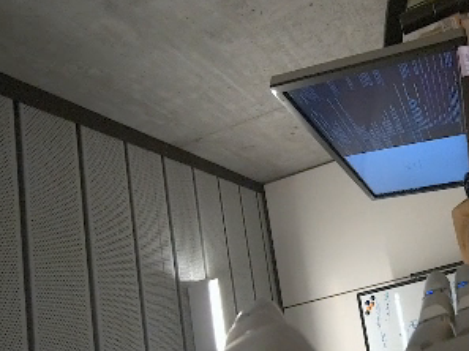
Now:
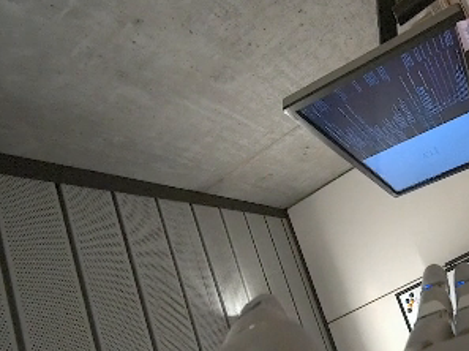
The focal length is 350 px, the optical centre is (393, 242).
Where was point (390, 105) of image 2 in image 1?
[381, 110]
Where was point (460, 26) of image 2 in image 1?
[461, 51]
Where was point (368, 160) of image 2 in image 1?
[351, 158]
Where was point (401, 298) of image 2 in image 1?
[362, 298]
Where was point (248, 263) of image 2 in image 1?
[212, 231]
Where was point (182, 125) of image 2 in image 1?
[167, 74]
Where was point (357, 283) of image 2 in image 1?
[322, 275]
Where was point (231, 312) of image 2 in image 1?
[183, 276]
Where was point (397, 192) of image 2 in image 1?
[375, 195]
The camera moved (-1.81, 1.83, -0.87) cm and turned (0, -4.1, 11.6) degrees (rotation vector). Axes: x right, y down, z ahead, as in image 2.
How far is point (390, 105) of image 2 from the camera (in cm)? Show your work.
Same point in image 1: (381, 110)
Lens distortion: small, but non-square pixels can throw off triangulation
Depth ≈ 75.4 cm
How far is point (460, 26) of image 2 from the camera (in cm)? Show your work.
Same point in image 1: (461, 51)
Lens distortion: small, but non-square pixels can throw off triangulation
Depth ≈ 60.1 cm
